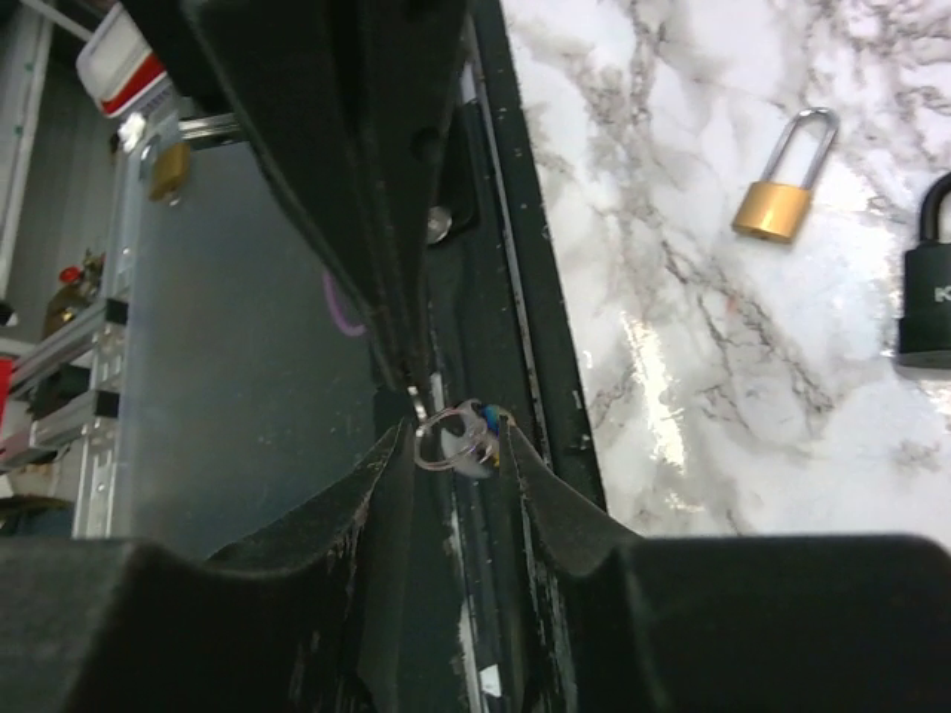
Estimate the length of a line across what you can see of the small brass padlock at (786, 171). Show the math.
Actual size ~ 2.6 cm
Edges: (767, 162), (812, 184)
Size in pixels = sqrt((812 - 767)**2 + (184 - 162)**2) = 50 px
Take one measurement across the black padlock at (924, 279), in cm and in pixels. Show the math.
Actual size ~ 7.6 cm
Edges: (924, 196), (924, 367)
Size in pixels = 367 - 196 = 171 px
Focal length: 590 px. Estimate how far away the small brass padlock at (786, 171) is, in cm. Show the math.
Distance = focal length * actual size / size in pixels = 590 * 2.6 / 50 = 30.7 cm
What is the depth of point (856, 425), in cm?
25.9
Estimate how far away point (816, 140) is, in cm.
29.8
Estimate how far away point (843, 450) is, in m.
0.26
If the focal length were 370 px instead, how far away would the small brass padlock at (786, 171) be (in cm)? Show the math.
Distance = focal length * actual size / size in pixels = 370 * 2.6 / 50 = 19.2 cm
